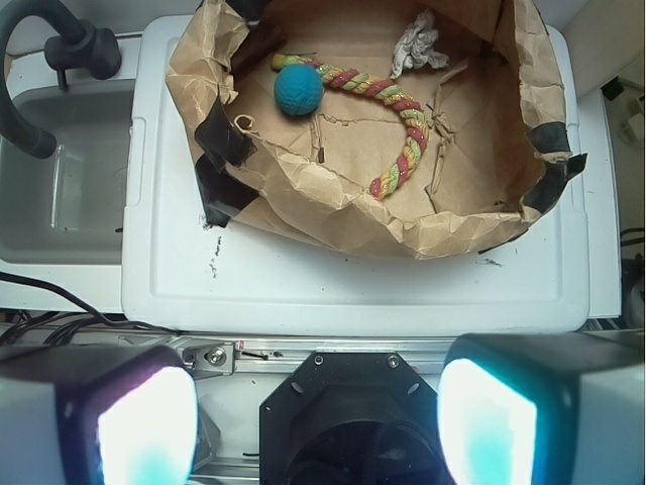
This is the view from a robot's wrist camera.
<question>Which sits further from the lens, the white lid located at (342, 289) or the point at (198, 101)?</question>
<answer>The white lid located at (342, 289).</answer>
<question>Under 20 inches from the camera, the brown paper bag bowl located at (303, 212)? Return a boolean.</question>
<answer>True</answer>
<question>How far is the sink from me, looking through this camera?</question>
<answer>12.1 inches.</answer>
<question>What depth would a depth sensor at the camera report for the point at (424, 154)?</question>
<answer>11.6 inches.</answer>
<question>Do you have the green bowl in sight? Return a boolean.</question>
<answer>False</answer>
